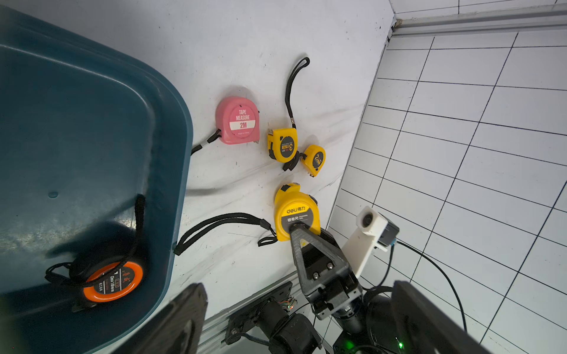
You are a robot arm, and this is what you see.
### Who is nearer to the camera, pixel [360, 315] or pixel [444, 339]?
pixel [444, 339]

### Let me know the depth of pixel [89, 62]. [cm] Digits only.
16.0

### what is the distance from camera to pixel [274, 124] minus the distance to pixel [151, 304]
[cm] Digits only.
13.2

### Depth to pixel [381, 157], please. [cm] Digits only.
62.8

### How far off is pixel [444, 339] from pixel [360, 315] in cm? Digits only.
24.1

### Find the distance between pixel [169, 259] and the camera. [cm] Digits only.
20.9

### Any idea how far pixel [169, 259] is from pixel [151, 304] in cm? Digits only.
5.2

